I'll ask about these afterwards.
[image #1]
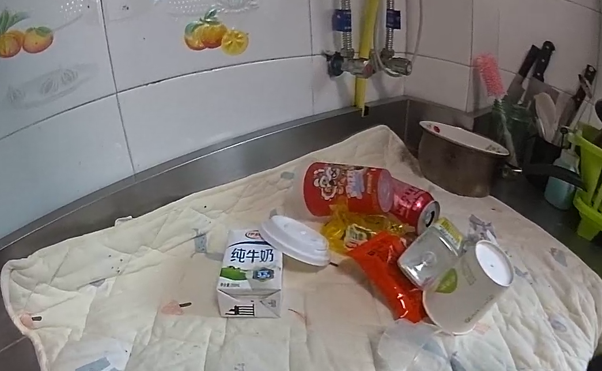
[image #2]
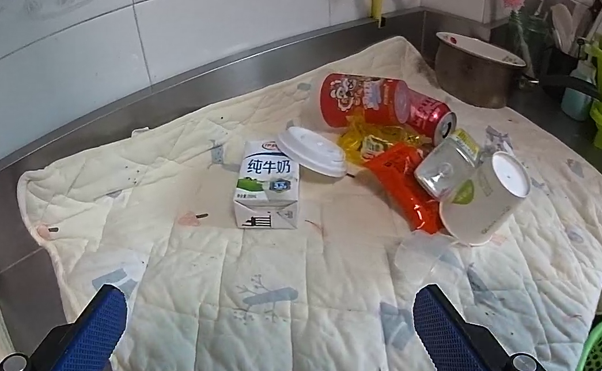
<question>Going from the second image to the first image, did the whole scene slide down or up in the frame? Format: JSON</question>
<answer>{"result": "down"}</answer>
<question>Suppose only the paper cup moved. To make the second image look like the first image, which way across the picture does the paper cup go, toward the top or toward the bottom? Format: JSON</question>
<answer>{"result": "toward the bottom"}</answer>
